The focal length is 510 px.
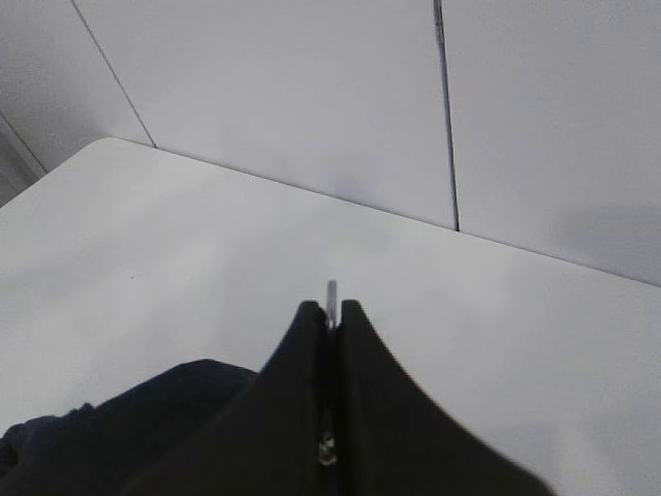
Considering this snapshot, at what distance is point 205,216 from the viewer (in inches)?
21.22

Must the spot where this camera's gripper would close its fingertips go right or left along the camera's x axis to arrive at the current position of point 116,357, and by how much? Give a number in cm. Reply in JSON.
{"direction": "left", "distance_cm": 18.0}

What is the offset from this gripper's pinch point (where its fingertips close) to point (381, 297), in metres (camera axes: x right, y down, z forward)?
(0.040, 0.029, 0.284)

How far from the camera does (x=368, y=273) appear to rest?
426 millimetres

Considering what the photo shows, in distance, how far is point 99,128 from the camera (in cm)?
73.6

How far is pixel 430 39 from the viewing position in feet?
1.086

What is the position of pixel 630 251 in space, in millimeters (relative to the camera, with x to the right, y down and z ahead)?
(205, 15, 352)

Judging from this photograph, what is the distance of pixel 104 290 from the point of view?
491 millimetres

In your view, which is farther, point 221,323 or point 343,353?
point 221,323

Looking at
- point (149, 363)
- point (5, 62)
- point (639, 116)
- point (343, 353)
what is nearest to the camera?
point (343, 353)

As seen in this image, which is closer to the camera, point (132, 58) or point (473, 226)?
point (473, 226)

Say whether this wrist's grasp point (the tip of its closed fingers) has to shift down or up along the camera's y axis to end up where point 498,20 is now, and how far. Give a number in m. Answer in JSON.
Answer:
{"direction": "up", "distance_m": 0.147}

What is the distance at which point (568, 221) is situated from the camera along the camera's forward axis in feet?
1.200

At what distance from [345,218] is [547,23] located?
0.820ft

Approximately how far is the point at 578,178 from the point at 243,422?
12.78 inches

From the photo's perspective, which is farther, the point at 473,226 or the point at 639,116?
the point at 473,226

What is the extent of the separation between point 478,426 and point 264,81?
0.326 meters

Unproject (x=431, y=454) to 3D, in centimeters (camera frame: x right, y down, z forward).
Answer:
(1.2, 2.8, 6.4)

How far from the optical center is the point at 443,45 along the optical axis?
1.080 ft

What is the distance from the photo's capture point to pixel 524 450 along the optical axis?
0.982ft

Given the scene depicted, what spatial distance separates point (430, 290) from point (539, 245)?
92mm

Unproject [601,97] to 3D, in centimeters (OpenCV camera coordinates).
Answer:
(15.4, -7.5, 29.3)

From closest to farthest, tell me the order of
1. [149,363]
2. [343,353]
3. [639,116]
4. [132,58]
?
[343,353], [639,116], [149,363], [132,58]

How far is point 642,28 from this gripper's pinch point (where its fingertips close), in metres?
0.244

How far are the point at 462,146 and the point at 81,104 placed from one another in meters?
0.572

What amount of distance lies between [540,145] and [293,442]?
31.8 centimetres

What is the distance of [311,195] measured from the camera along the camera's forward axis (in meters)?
0.521
